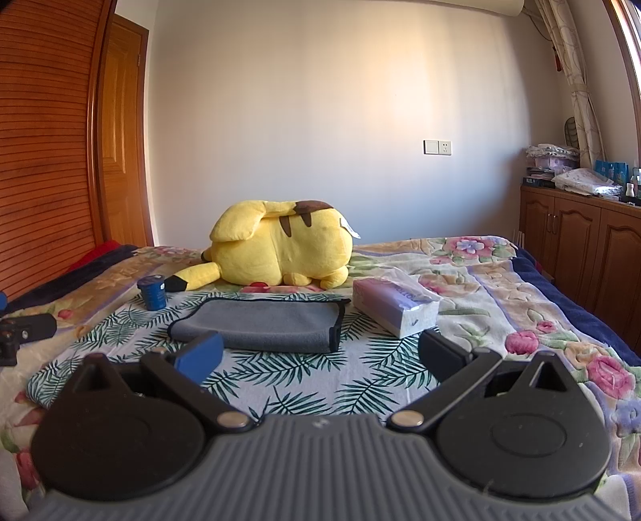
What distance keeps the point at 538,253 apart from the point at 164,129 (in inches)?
96.80

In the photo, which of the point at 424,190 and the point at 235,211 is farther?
the point at 424,190

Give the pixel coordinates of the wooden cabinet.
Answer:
(581, 237)

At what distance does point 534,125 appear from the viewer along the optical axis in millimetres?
1373

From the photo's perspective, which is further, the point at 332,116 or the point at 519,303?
the point at 332,116

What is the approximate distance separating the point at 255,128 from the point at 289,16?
2.610 feet

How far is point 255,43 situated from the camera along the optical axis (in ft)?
4.74

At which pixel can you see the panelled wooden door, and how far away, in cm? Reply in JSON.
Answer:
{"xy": [120, 132], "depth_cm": 141.8}

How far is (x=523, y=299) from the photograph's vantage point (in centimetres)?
57.7

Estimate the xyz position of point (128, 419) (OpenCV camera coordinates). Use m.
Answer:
(-0.043, 0.035, 0.049)

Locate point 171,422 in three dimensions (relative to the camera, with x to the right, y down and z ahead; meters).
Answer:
(-0.032, 0.035, 0.051)

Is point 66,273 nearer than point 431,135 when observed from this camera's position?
Yes

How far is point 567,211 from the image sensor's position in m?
1.06

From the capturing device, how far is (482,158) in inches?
59.27

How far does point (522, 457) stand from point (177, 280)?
743 mm

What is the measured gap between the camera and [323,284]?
2.467 ft

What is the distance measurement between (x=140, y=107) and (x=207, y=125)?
564 mm

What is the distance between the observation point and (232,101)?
5.153 feet

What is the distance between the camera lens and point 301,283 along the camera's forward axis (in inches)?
29.39
